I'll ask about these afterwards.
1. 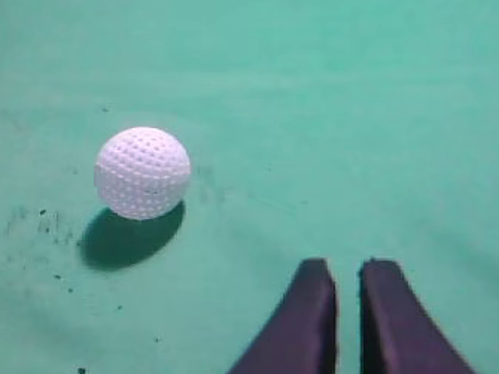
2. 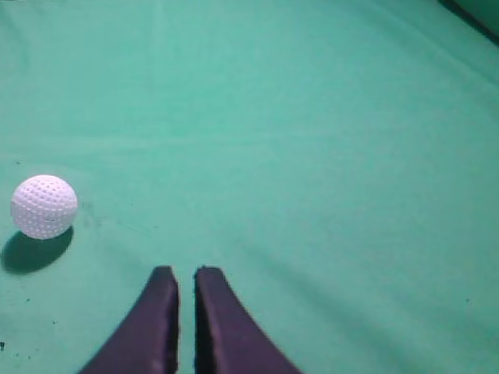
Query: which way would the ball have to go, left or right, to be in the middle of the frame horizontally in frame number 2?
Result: right
